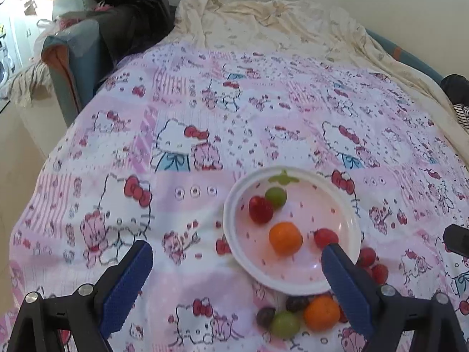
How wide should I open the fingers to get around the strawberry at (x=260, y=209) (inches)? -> Roughly 1.3 inches.
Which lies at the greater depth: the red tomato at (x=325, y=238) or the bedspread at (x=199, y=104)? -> Looks like the bedspread.
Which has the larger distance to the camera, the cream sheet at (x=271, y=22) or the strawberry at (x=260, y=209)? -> The cream sheet, I'd say.
